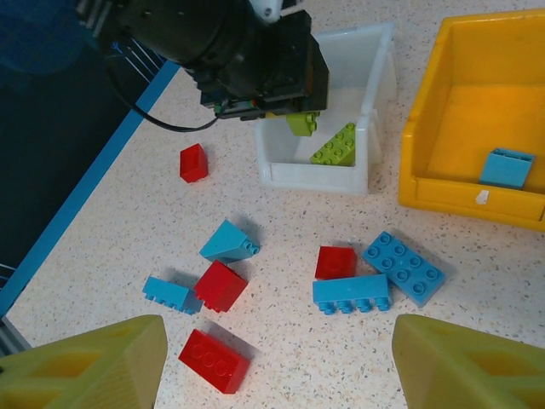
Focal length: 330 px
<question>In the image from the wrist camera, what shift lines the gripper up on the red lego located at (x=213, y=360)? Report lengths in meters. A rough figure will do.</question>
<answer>left: 0.06 metres / down: 0.19 metres</answer>
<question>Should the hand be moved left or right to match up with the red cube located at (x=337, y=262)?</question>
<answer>right</answer>
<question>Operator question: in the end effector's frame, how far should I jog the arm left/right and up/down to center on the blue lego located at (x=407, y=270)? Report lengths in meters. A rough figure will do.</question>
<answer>right: 0.11 metres / down: 0.10 metres</answer>
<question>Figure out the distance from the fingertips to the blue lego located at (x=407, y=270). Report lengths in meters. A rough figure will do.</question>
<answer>approx. 0.22 metres</answer>
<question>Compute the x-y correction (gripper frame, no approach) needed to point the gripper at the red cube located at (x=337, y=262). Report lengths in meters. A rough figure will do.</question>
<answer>right: 0.06 metres / down: 0.11 metres</answer>
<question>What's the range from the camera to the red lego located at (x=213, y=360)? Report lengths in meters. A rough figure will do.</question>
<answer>approx. 0.31 metres</answer>
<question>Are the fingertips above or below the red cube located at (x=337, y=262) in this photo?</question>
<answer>below</answer>
